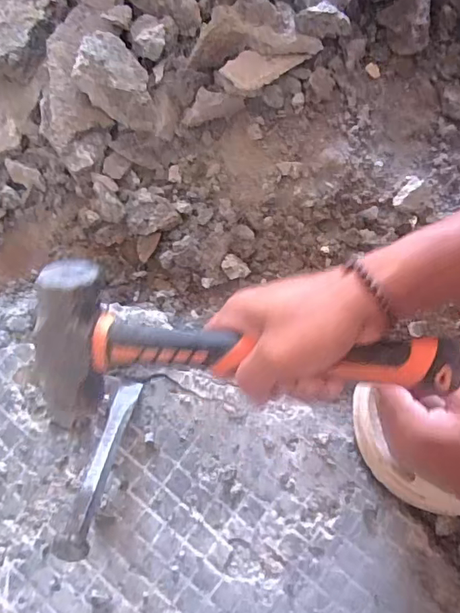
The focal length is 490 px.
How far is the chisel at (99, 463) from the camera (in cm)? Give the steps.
Edges: (126, 383), (66, 561)
True span ≈ 15.5 cm
Span in pixels = √((126 - 66)² + (561 - 383)²) = 188 px
Distance from the camera = focal length · true span / span in pixels = 490 · 15.5 / 188 = 40.4 cm
